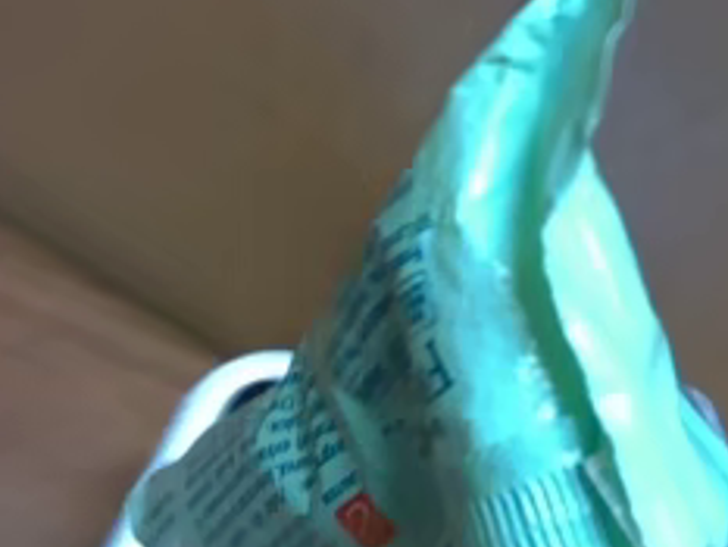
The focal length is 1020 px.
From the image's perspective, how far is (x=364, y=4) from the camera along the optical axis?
268 millimetres

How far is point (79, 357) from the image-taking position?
0.359 meters

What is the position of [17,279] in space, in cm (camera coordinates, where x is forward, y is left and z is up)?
(36.9, 11.0, -0.3)

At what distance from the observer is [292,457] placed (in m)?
0.103

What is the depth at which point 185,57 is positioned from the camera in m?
0.309

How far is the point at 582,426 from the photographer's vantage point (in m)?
0.078

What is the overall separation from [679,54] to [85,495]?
0.221 m

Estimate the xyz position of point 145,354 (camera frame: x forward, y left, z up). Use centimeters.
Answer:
(36.8, 7.1, -2.8)

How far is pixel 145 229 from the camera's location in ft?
1.197

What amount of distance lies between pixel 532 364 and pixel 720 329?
0.213 metres

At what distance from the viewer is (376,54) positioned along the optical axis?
0.904 ft

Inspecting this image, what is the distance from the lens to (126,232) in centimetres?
36.9

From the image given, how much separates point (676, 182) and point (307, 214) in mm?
120

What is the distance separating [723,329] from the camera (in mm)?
274

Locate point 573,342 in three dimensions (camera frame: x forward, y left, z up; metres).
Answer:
(0.078, -0.016, -0.005)
